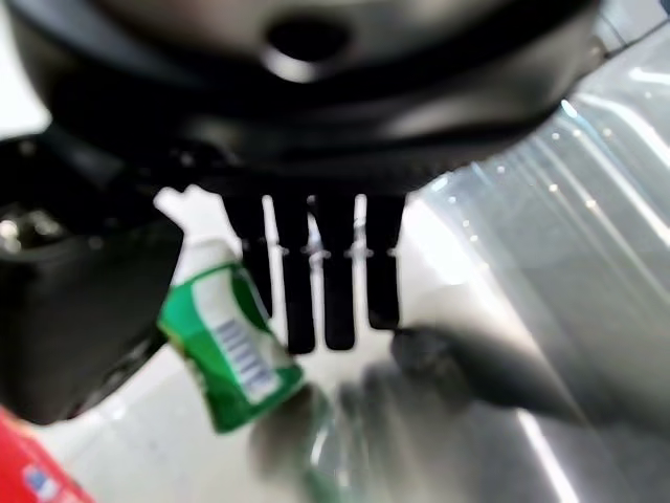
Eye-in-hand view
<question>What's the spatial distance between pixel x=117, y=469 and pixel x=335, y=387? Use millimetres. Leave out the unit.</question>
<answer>141</answer>
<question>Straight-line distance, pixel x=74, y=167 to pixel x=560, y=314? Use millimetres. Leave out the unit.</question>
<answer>183</answer>
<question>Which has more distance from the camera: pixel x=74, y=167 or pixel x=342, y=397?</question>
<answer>pixel x=342, y=397</answer>
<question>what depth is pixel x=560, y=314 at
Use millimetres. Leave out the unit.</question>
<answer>147</answer>
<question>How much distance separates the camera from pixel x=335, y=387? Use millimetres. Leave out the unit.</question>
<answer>171</answer>
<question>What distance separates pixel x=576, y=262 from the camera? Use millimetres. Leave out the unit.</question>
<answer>166</answer>
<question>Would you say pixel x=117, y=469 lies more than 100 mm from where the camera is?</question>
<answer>Yes</answer>
